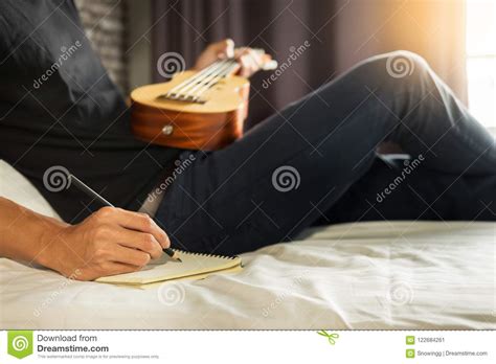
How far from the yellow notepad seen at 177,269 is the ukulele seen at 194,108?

Close to 38.7 cm.

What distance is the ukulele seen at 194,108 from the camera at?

I'd estimate 143.9 cm.

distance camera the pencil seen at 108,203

Estimated at 116.3 cm.

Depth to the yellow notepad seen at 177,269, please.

110.7 cm from the camera.

